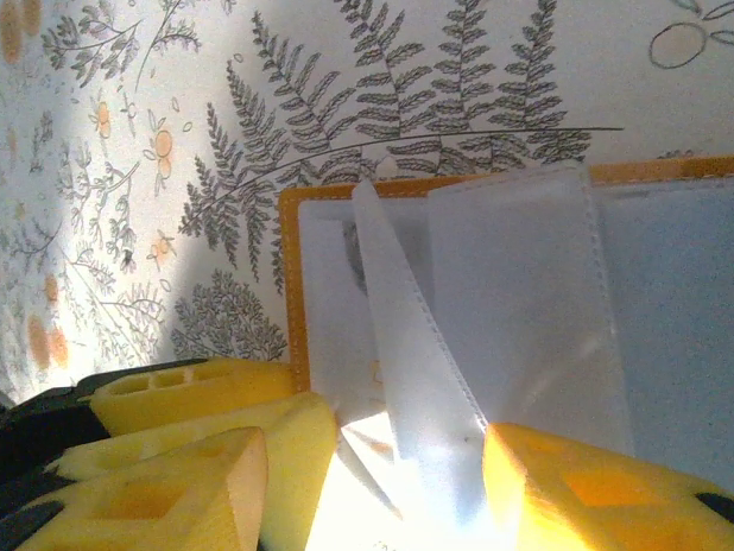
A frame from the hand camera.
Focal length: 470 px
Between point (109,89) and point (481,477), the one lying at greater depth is point (109,89).
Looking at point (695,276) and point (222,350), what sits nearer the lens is point (695,276).
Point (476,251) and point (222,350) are 123mm apart.
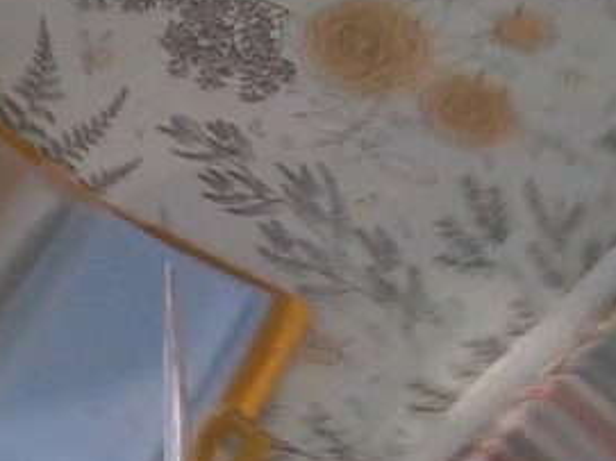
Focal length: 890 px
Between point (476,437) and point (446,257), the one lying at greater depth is point (446,257).
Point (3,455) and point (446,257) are 146mm apart.
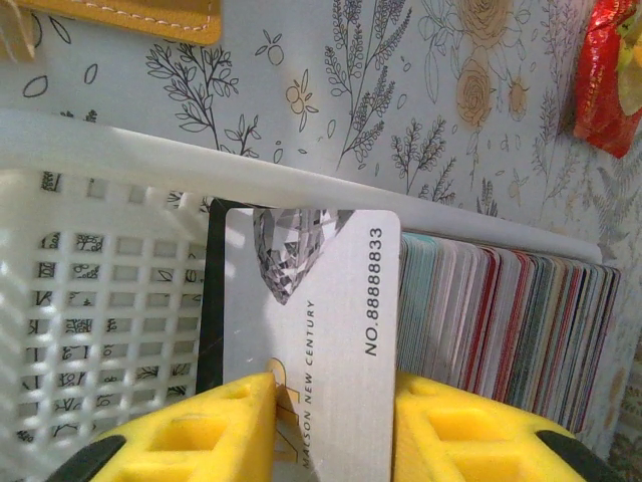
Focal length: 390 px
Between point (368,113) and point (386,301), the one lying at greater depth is point (368,113).
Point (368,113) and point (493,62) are 83mm apart.
